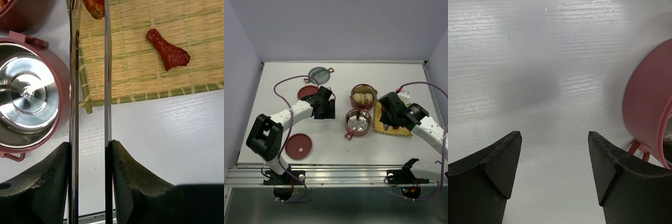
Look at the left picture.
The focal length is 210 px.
Let me know the depth of the surface at x=78, y=114.
12.6 inches
Tell me the distance from the viewpoint to the surface at x=151, y=67.
11.4 inches
Out of the yellow woven mat near x=194, y=20 and the surface at x=69, y=176, which is closer in?
The surface at x=69, y=176
Which lies at the greater depth: the surface at x=154, y=184 or the surface at x=29, y=34?
The surface at x=29, y=34
What is the depth value of the surface at x=208, y=206?
1.3 inches
Length of the straight line joining the surface at x=78, y=114 and the yellow woven mat near x=194, y=20?
7.8 inches
How far is the surface at x=82, y=74 from me, looking through this camera?
11.4 inches
